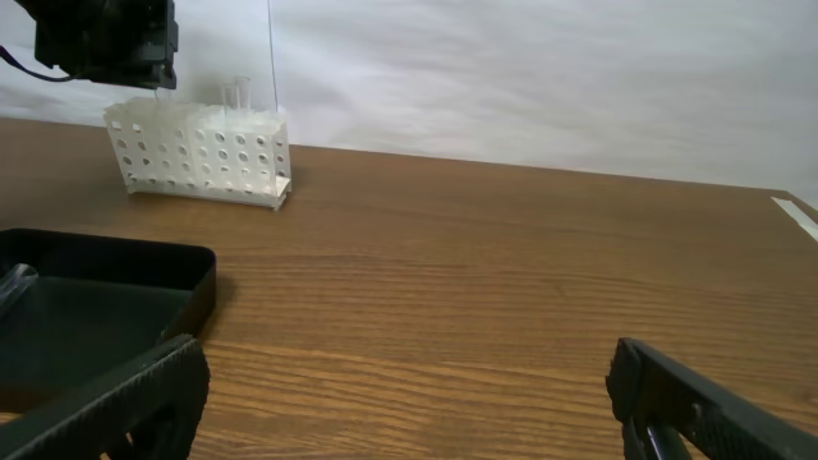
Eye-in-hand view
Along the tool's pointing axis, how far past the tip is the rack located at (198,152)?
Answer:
13.8 inches in the pointing direction.
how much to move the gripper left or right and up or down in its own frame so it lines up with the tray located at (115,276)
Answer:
To center the tray located at (115,276) on the tool axis, the gripper moves 9.6 inches left and 4.7 inches down.
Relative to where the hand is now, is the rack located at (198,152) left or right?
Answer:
Easy: left.
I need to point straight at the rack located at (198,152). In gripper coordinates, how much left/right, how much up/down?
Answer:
Move the gripper 8.9 inches left and 2.3 inches down.
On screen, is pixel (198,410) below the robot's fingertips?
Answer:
Yes.
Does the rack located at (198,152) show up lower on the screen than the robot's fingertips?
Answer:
No.
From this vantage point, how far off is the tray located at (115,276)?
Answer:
About 13.5 inches from the camera.
